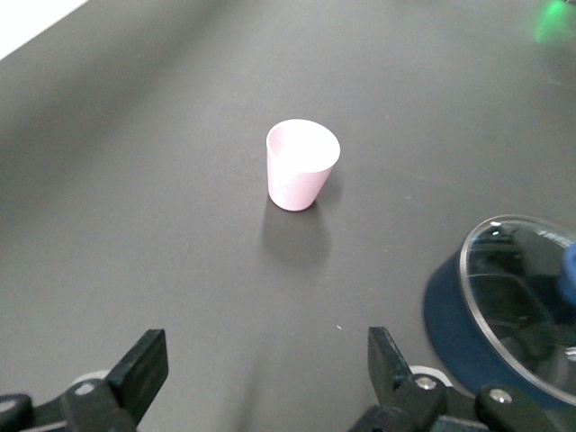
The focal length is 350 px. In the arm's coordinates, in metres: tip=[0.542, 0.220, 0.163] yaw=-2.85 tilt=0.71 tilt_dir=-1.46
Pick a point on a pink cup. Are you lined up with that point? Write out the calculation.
Pink cup: at (302, 148)
Where the gripper would land if lowered vertically: (253, 399)
Error right in the image ≈ 0.042 m
Error up in the image ≈ 0.246 m
Image right, in the arm's axes = (cos(yaw), sin(yaw)) = (cos(-2.85), sin(-2.85)) = (-0.958, -0.287)
Image up, in the arm's axes = (-sin(yaw), cos(yaw)) = (0.287, -0.958)
Move = error right · image right + error up · image up = 0.042 · (-0.958, -0.287) + 0.246 · (0.287, -0.958) = (0.030, -0.248) m
Goal = tip + move = (0.542, 0.220) + (0.030, -0.248) = (0.572, -0.028) m
Length of the move = √(0.030² + (-0.248)²) = 0.250 m
Lined up (within 0.02 m)? 0.250 ≥ 0.02, so no
